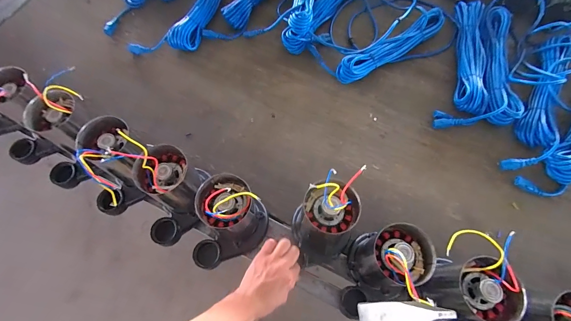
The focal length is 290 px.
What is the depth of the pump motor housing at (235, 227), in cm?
53.4
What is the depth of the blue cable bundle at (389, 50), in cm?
77.2
